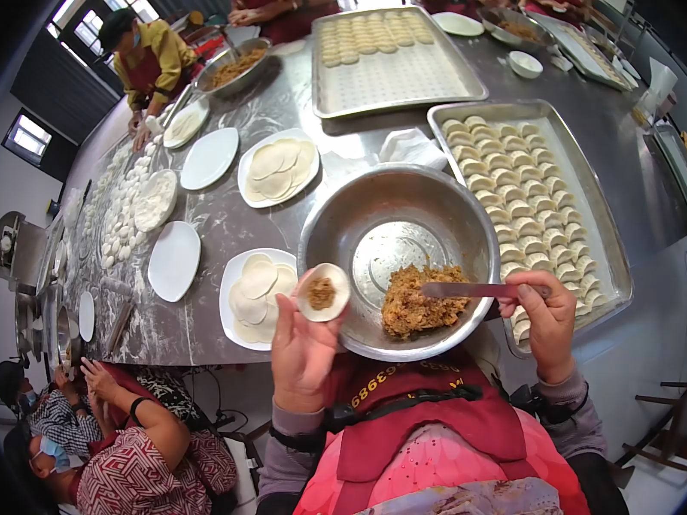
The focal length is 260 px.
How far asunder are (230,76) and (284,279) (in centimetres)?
68.5

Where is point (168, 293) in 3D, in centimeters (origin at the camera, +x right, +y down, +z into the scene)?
(-39.6, 7.7, 49.3)

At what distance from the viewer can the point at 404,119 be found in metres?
0.485

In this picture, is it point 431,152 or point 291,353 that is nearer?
point 291,353

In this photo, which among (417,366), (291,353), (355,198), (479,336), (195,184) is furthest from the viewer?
(195,184)

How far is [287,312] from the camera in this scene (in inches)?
10.56

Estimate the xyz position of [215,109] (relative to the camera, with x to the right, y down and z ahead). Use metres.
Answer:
(-0.382, -0.436, 0.621)

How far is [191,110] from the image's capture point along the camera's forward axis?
61.7 centimetres

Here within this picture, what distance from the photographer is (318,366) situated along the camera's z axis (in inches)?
10.97

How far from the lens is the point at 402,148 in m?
0.432

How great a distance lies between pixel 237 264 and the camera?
473 mm

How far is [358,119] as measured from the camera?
1.659 ft

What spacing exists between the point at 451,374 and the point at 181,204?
27.03 inches

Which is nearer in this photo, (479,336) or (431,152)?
(431,152)

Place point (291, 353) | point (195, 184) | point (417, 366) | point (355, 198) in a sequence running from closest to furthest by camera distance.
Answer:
1. point (291, 353)
2. point (417, 366)
3. point (355, 198)
4. point (195, 184)

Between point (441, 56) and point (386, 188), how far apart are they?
0.495m

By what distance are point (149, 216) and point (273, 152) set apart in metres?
0.371

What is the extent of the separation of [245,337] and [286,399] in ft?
0.660

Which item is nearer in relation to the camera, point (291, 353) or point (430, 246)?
point (291, 353)

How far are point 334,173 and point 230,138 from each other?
0.962 feet

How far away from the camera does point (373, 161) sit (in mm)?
470

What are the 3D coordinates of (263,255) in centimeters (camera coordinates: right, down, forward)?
(-14.9, -0.5, 47.1)

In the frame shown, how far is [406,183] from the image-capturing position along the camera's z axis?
0.401 m
